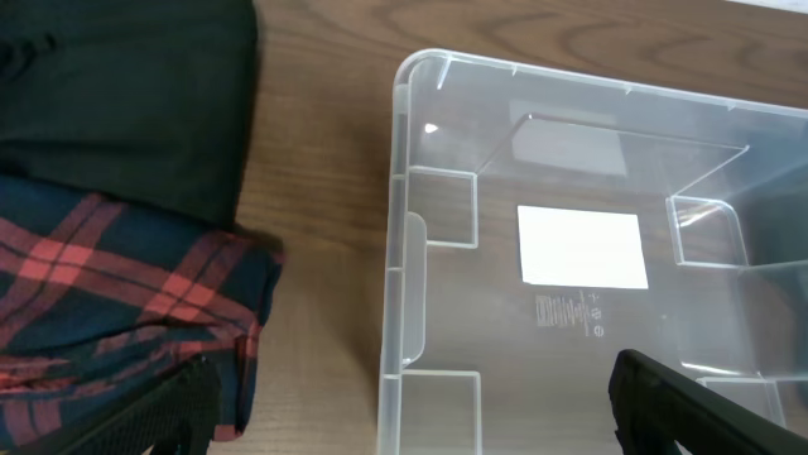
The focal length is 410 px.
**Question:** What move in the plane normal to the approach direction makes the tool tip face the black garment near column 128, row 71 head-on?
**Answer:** 205 millimeters to the left, 44 millimeters up

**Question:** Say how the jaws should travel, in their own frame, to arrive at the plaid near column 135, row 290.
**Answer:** 170 millimeters to the left, 75 millimeters down, 140 millimeters forward

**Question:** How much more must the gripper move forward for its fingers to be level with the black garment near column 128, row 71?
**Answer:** approximately 246 millimeters

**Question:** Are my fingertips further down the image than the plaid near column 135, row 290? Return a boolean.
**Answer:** true

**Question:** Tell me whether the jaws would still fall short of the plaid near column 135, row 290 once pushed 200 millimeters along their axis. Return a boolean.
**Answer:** false

